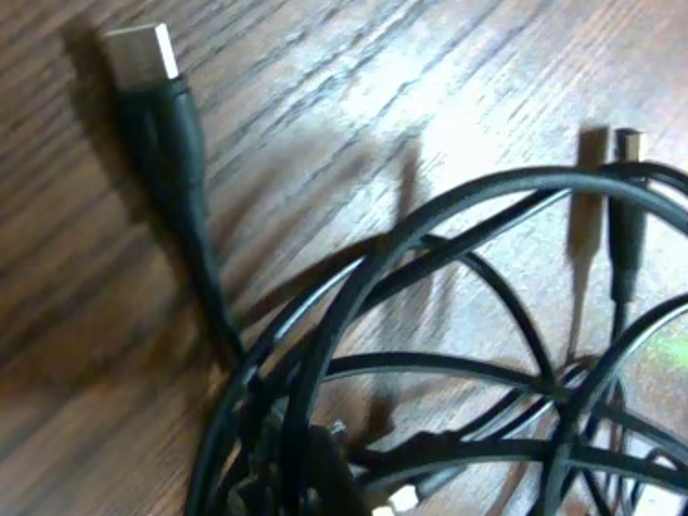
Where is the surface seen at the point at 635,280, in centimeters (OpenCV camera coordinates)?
(8.9, 0.7, 18.7)

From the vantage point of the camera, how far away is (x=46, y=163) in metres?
0.08

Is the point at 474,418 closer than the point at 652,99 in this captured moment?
Yes

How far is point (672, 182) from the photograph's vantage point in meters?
0.17

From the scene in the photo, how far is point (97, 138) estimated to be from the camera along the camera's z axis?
83 millimetres

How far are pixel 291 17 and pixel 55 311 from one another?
0.06 metres

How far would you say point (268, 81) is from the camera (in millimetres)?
99

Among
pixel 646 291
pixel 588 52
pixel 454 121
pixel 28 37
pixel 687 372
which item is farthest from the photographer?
pixel 687 372

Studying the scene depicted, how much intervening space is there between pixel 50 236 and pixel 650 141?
17.7 centimetres

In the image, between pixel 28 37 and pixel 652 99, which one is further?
pixel 652 99

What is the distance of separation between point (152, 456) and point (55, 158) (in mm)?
53

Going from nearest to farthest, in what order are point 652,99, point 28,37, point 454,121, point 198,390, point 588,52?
point 28,37
point 198,390
point 454,121
point 588,52
point 652,99

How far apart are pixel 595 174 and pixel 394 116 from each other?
0.06 meters

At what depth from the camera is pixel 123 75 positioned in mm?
82

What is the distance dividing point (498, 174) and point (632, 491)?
0.572 ft

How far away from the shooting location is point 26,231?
0.08m

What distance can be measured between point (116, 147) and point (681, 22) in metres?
0.18

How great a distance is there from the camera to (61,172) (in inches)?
3.18

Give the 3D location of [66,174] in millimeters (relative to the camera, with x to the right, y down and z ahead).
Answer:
(-39, -12, 81)

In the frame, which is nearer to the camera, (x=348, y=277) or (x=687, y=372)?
(x=348, y=277)

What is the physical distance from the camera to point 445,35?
0.12 meters

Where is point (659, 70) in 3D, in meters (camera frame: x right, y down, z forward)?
(0.095, -0.057, 0.183)

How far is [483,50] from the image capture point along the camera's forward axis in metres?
0.13
